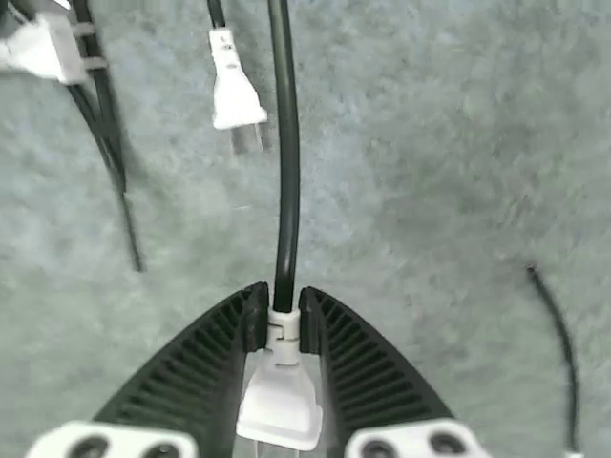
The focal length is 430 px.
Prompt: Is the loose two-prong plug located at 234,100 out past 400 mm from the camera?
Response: no

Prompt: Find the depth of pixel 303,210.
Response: 21.9 cm

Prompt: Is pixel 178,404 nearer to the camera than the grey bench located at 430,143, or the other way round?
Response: pixel 178,404

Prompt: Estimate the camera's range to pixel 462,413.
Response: 25.5 cm

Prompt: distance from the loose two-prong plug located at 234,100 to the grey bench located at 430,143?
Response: 9.9 cm

